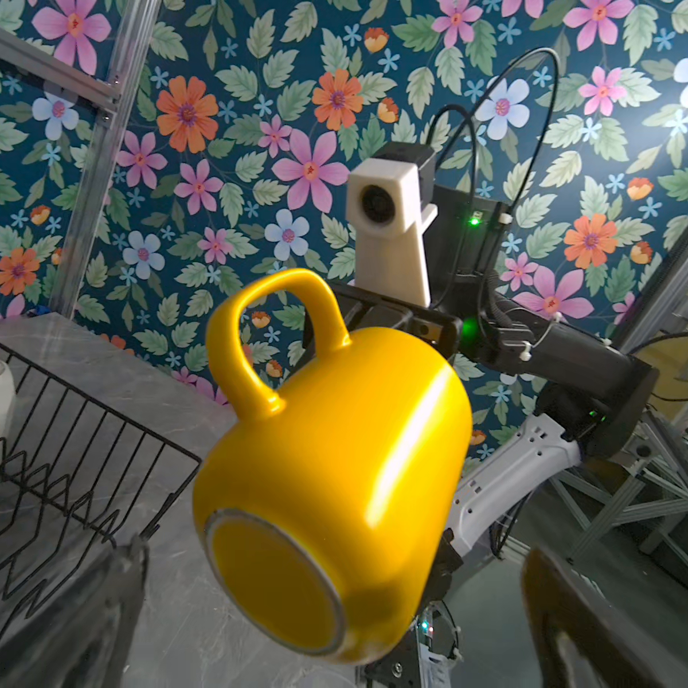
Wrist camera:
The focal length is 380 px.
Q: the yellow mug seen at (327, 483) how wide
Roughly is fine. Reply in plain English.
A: It's about 0.08 metres across.
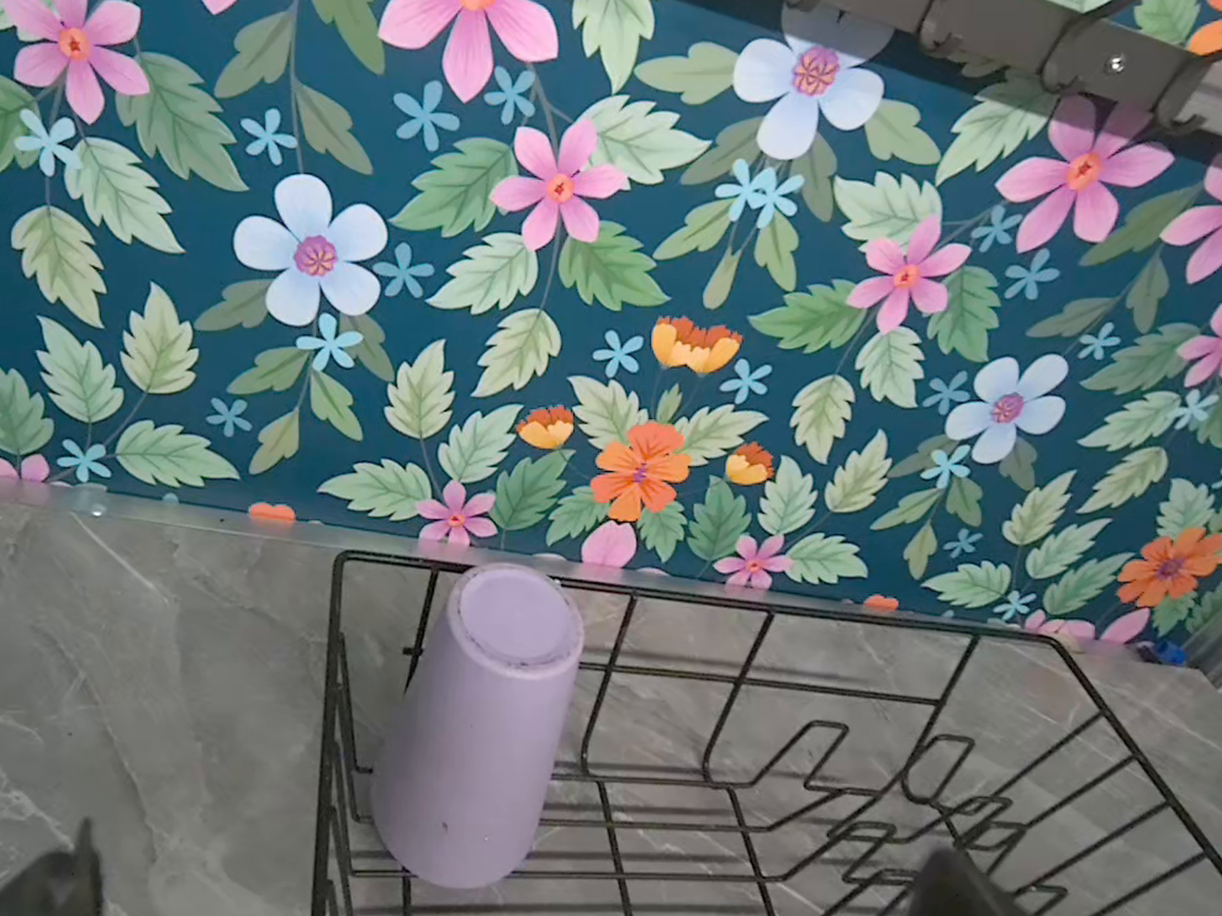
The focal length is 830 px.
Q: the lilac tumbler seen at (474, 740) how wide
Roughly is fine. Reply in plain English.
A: It's about 0.07 metres across.
